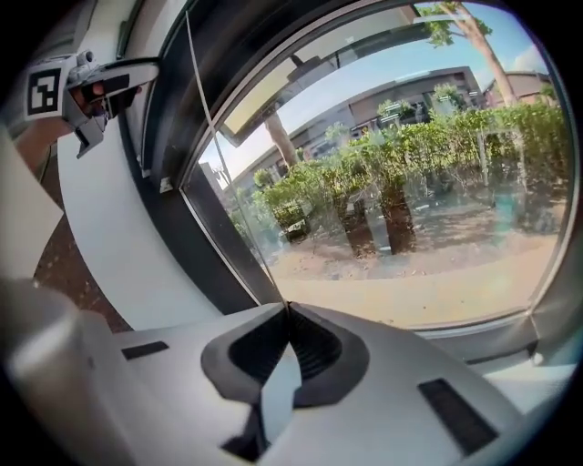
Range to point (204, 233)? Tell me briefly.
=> Point (204, 233) appears at a camera distance of 16.4 in.
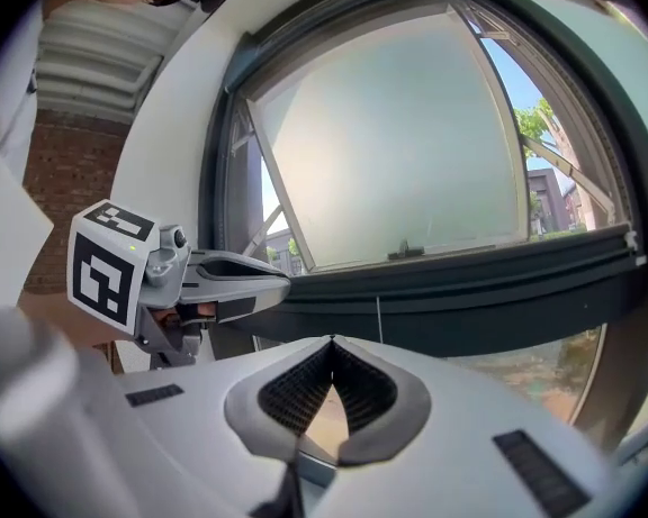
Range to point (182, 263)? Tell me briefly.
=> Point (182, 263) appears at a camera distance of 5.2 in.
